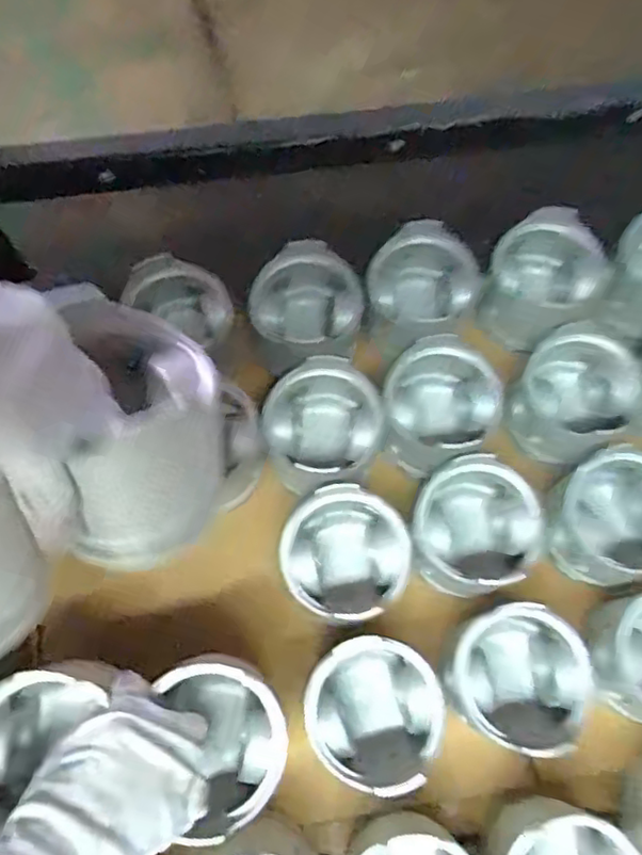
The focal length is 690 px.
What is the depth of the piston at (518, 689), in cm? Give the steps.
Endpoints: (530, 602), (530, 758)
True size ~ 12.4 cm
Apparent size = 758 - 602 = 156 px
Distance from the camera = focal length * true size / apparent size = 690 * 12.4 / 156 = 54.8 cm
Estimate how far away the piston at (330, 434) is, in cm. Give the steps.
Endpoints: (316, 356), (316, 489)
True size ~ 12.0 cm
Apparent size = 489 - 356 = 133 px
Distance from the camera = focal length * true size / apparent size = 690 * 12.0 / 133 = 62.3 cm
